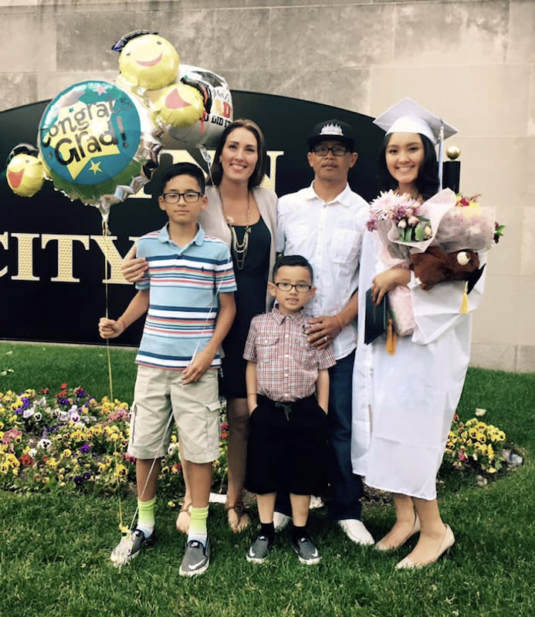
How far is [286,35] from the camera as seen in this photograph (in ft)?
19.1

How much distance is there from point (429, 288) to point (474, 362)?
3775 millimetres

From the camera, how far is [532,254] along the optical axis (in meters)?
5.82

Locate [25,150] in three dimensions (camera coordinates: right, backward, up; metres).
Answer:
(-1.19, -3.08, 0.77)

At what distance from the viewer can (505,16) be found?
220 inches

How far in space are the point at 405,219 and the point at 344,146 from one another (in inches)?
26.6

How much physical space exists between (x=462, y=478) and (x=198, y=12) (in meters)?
4.72

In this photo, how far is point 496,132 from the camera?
18.7 feet

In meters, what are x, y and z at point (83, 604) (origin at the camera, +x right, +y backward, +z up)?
(-0.71, -2.42, -1.14)

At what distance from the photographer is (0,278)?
204 inches

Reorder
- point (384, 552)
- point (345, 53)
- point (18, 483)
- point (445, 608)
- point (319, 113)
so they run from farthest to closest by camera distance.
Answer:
1. point (345, 53)
2. point (319, 113)
3. point (18, 483)
4. point (384, 552)
5. point (445, 608)

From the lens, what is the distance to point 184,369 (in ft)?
8.94

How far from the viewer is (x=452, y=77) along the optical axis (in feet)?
18.7

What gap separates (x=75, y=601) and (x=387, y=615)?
120 cm

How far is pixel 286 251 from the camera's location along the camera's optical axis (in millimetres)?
3086

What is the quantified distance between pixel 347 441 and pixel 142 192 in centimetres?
279

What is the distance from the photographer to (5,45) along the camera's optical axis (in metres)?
6.19

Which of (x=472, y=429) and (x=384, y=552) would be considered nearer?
(x=384, y=552)

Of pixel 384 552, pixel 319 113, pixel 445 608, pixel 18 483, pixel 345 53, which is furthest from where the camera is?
pixel 345 53

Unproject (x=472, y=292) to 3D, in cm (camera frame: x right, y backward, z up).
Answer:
(86, -263, 7)

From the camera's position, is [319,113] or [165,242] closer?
[165,242]

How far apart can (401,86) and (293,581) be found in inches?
182

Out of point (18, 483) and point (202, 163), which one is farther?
point (202, 163)
